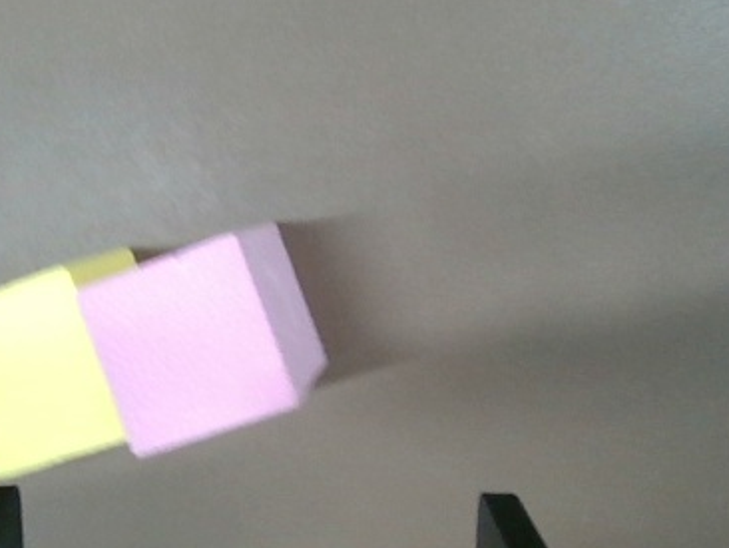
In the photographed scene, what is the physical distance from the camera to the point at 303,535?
1.056 ft

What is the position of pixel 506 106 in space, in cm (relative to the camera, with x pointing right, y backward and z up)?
(5.3, -29.4, 6.3)

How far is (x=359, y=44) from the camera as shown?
0.294 meters

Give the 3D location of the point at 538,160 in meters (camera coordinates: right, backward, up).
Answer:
(0.065, -0.296, 0.043)

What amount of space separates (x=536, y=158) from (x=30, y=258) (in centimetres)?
20.9

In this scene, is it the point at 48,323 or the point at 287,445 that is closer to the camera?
the point at 48,323

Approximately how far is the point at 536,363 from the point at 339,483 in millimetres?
92

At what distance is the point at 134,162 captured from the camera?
1.003 ft

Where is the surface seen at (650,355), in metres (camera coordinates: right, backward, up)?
(0.107, -0.303, -0.031)

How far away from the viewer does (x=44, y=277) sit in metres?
0.255

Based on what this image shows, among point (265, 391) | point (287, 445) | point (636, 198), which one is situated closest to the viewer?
point (265, 391)

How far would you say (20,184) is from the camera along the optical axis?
31.0cm

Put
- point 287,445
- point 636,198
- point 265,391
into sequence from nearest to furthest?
point 265,391
point 636,198
point 287,445

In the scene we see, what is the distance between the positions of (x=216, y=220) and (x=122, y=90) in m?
0.065

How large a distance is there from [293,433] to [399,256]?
0.084 m

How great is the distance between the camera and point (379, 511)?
31.8cm

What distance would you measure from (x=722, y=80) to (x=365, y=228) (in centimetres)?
14.1

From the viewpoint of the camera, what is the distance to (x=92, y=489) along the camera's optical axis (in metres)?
0.326

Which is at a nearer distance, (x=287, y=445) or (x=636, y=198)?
(x=636, y=198)

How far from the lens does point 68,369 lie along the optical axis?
258mm

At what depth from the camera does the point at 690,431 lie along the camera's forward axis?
306 millimetres

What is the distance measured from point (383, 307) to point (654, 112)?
4.90 inches
